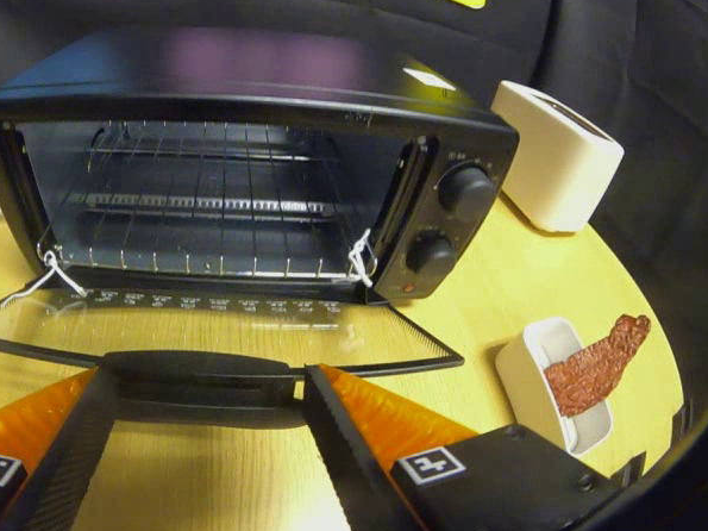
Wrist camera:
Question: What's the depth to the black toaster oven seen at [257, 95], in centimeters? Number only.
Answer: 16.5

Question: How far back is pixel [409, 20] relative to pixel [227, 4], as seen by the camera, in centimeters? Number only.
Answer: 13.6

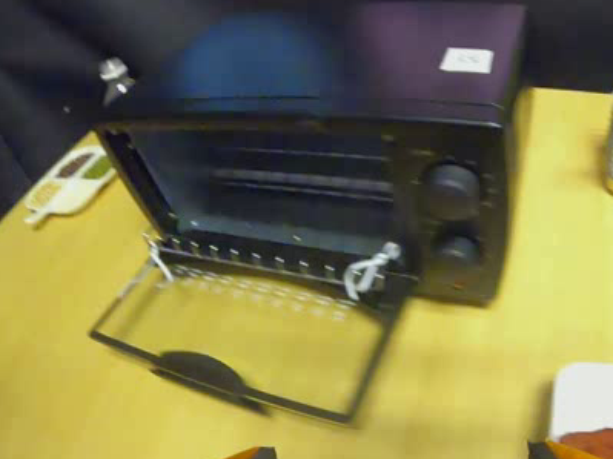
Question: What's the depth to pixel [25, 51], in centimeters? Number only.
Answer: 93.4

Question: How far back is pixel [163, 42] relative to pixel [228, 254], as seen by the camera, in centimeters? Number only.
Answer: 43.3

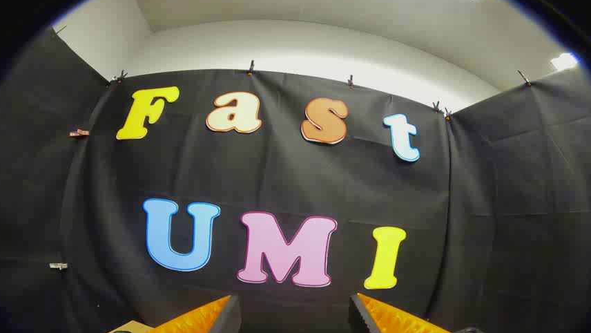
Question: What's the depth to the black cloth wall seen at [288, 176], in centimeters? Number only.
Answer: 86.6

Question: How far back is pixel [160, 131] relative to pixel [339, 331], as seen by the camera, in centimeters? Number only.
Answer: 24.2

